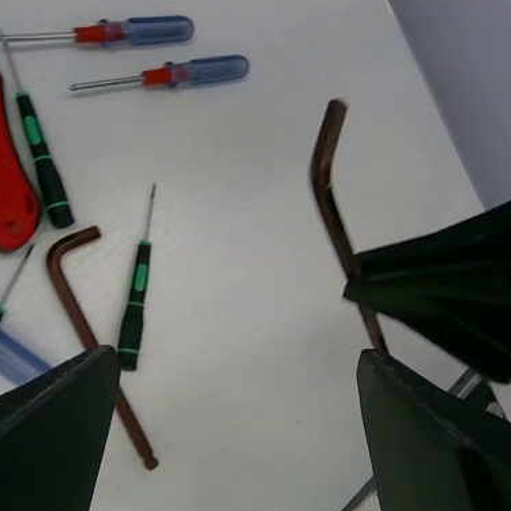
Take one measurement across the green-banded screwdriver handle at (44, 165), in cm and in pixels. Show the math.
Actual span ≈ 9.9 cm
Edge pixels: (20, 91), (64, 226)
Span in pixels = √((64 − 20)² + (226 − 91)²) = 142 px
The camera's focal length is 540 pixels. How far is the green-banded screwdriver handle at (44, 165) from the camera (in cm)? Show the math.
Depth = focal length × actual span / span in pixels = 540 × 9.9 / 142 = 37.6 cm
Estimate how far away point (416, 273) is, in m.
0.21
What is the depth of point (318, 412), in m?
0.47
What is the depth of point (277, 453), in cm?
44.4
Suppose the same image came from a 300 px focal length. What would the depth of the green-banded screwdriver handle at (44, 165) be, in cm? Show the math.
Depth = focal length × actual span / span in pixels = 300 × 9.9 / 142 = 20.9 cm
